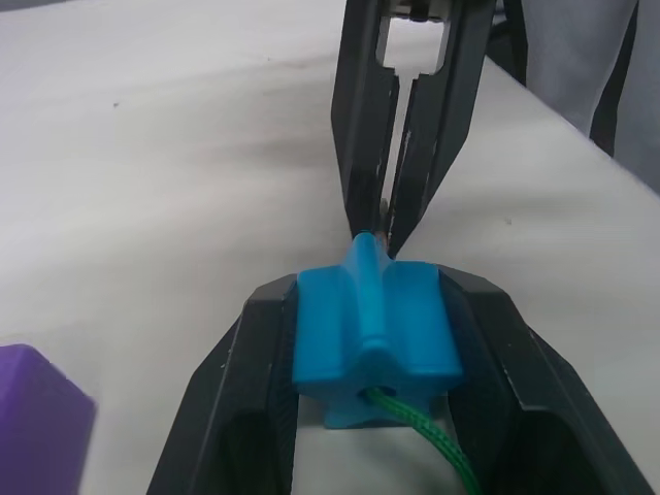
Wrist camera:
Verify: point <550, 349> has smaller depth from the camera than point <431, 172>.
yes
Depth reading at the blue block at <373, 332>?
6.5 cm
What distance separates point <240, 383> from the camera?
6.1 cm
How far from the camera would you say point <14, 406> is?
7.4 cm
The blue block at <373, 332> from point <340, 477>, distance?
3.6 cm
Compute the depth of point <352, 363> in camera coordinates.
6.6 cm
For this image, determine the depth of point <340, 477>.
8.1 cm
